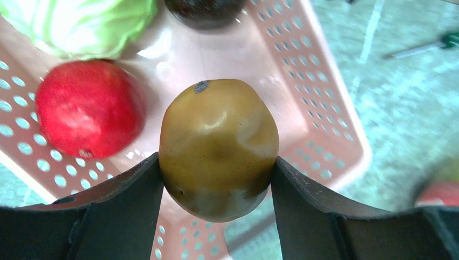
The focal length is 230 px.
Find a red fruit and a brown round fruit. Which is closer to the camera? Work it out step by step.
Red fruit: at (91, 111), depth ≈ 14.8 cm
Brown round fruit: at (218, 139), depth ≈ 10.6 cm
Compare the depths: 10.6 < 14.8
Answer: brown round fruit
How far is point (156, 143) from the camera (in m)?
0.23
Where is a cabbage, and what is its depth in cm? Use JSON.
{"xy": [78, 29], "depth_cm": 13.3}
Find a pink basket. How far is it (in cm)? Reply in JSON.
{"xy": [270, 51], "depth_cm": 22.7}
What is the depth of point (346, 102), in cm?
17.1
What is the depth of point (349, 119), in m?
0.18
